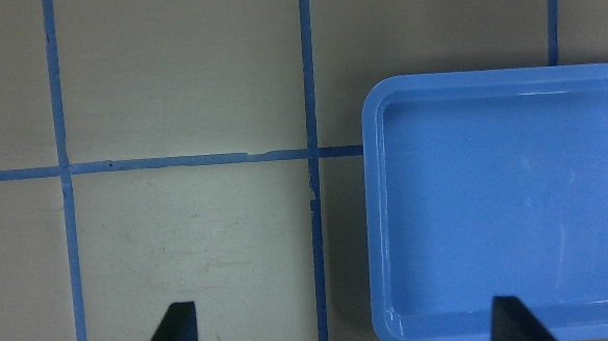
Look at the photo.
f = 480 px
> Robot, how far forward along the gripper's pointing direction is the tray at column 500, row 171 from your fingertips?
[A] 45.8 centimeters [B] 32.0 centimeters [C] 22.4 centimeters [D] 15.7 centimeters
[B]
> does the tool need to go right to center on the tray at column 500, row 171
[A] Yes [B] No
[A]
